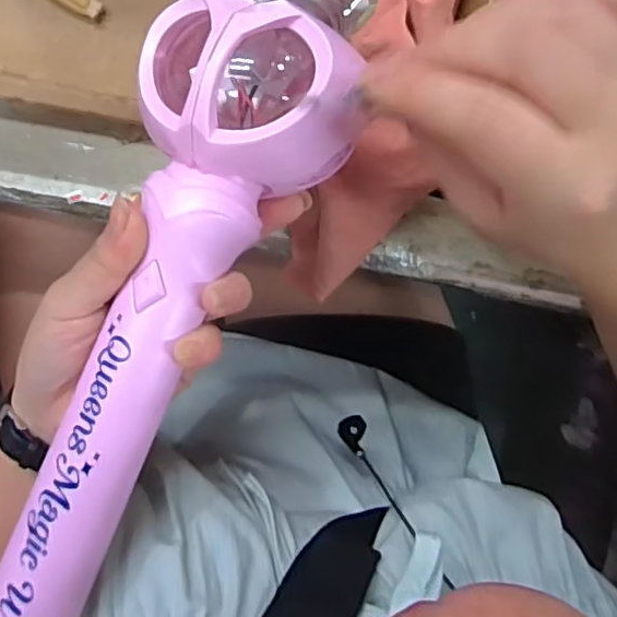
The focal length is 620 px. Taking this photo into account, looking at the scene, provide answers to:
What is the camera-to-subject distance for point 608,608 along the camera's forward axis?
0.940 feet

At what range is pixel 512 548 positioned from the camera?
294 millimetres

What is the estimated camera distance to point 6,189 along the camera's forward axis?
1.110ft

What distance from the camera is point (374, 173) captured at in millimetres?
306

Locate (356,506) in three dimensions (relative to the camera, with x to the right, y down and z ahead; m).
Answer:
(0.020, 0.103, 0.379)

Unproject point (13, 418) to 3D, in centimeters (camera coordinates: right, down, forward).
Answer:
(-13.2, 4.7, 26.9)

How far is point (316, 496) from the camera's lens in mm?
379

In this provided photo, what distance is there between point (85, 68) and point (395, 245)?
0.210m

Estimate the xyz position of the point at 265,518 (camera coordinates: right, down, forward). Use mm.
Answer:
(-25, 93, 314)

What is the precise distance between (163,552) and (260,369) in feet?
0.629

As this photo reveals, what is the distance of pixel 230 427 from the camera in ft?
1.337

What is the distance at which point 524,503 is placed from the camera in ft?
1.033

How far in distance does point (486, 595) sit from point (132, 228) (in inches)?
7.44

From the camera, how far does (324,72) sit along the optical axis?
8.73 inches

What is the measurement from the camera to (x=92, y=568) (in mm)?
255

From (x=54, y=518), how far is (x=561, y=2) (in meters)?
0.243
